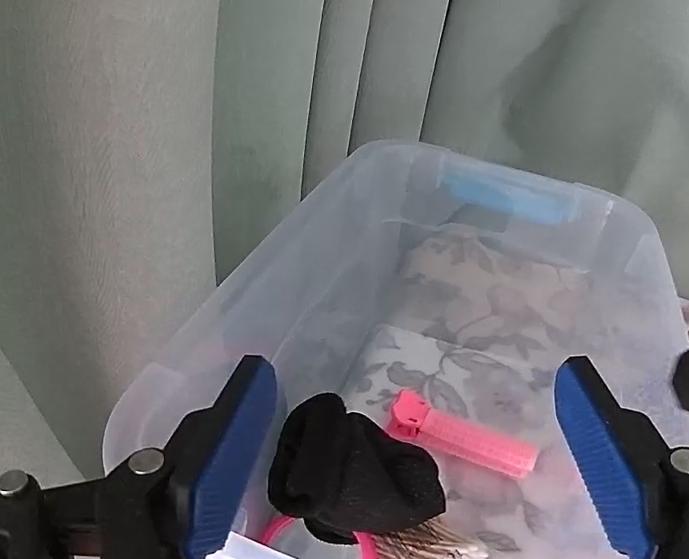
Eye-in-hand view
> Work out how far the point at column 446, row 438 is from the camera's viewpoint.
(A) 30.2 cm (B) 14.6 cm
(A)
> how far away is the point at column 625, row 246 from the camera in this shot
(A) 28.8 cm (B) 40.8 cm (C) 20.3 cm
(A)
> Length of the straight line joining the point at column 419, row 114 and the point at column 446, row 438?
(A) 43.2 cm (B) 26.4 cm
(B)
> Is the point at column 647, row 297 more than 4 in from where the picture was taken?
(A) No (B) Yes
(B)
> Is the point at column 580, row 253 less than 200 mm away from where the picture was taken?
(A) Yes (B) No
(B)
